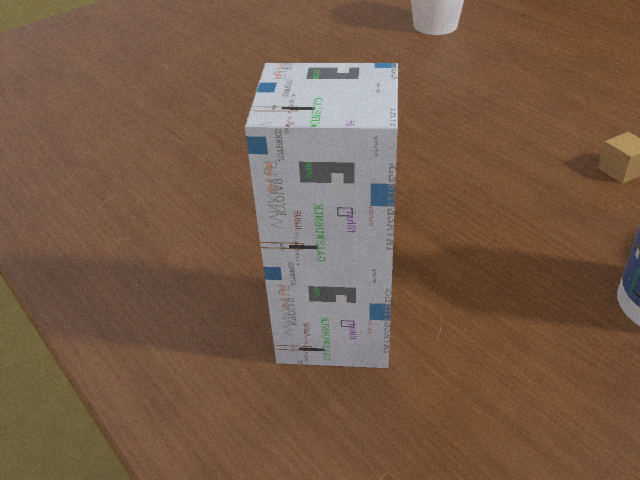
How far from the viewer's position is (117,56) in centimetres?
83.9

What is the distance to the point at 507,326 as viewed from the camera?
48.6cm

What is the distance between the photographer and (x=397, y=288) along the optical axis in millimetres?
519

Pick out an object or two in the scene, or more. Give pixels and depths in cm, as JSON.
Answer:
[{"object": "cube", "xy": [621, 157], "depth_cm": 59.5}]

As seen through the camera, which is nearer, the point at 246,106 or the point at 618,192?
the point at 618,192

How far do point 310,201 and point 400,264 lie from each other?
0.184 meters

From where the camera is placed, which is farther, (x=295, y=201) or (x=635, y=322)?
(x=635, y=322)

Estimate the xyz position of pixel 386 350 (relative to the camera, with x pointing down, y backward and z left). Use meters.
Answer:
(0.073, -0.449, -0.044)

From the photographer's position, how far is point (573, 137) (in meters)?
0.663

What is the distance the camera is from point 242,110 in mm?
728

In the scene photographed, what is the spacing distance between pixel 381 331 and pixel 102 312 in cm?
21.7

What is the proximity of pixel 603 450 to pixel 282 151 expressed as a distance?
26.2 cm

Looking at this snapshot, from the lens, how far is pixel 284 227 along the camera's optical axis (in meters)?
0.386

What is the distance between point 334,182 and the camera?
0.362 metres

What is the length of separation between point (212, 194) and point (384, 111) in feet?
0.986

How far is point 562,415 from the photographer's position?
0.429 m

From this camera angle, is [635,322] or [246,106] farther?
[246,106]

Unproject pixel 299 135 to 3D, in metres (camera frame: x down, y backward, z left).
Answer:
(-0.053, -0.345, 0.010)
